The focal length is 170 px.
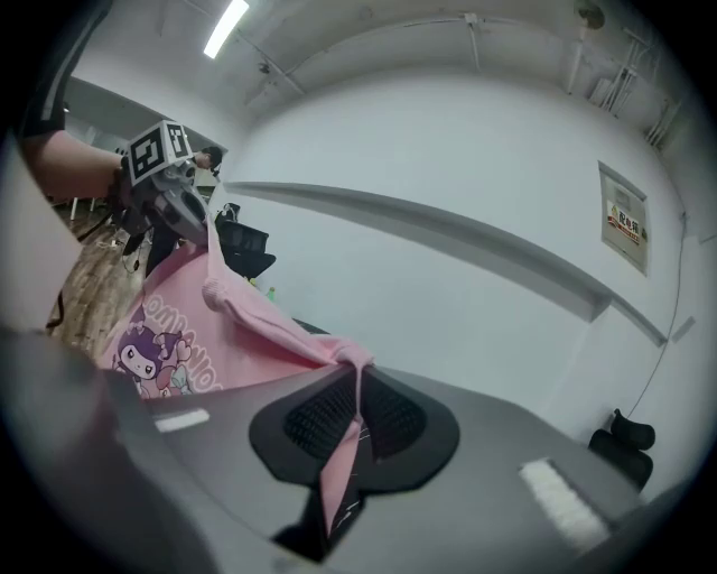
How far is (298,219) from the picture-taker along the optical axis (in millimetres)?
1389

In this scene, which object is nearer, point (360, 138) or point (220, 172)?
point (360, 138)

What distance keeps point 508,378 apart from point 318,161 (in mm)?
1886

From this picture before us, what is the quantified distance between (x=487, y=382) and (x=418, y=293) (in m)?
0.600

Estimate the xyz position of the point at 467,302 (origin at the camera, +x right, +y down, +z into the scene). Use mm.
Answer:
(525, 99, 765)

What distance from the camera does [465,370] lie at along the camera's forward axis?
72.7 cm

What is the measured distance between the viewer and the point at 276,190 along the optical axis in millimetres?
1637

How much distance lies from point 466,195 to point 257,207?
7.169ft

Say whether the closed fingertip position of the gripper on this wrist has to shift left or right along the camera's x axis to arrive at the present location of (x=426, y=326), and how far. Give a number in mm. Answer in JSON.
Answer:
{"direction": "right", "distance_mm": 341}

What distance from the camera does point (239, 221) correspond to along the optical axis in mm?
2013

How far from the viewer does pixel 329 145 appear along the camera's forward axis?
1.142 metres

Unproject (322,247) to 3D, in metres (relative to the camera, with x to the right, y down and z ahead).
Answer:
(-0.301, -0.261, 1.221)

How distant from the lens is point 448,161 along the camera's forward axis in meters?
0.719

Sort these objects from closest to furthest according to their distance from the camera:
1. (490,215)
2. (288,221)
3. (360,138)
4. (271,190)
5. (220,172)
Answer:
(490,215) → (360,138) → (288,221) → (271,190) → (220,172)

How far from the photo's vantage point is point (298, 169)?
128.4 cm

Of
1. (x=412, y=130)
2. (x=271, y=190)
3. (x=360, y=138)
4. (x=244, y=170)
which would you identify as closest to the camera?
(x=412, y=130)

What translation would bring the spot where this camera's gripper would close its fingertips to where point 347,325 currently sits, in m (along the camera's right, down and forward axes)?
(-0.087, 0.222, 0.943)

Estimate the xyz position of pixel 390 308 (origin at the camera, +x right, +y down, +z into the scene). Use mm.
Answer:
(156, 150, 940)

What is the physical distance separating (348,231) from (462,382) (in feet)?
3.712

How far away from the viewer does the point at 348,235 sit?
1123 millimetres

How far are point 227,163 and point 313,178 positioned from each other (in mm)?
2952

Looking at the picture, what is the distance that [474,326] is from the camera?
2.418 ft

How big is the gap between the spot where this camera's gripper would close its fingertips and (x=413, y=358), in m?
0.873

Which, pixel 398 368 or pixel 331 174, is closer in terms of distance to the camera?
pixel 398 368

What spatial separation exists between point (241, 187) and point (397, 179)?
2.684 m

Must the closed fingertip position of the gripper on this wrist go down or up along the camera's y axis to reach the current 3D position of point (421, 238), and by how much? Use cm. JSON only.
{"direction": "up", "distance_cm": 30.1}
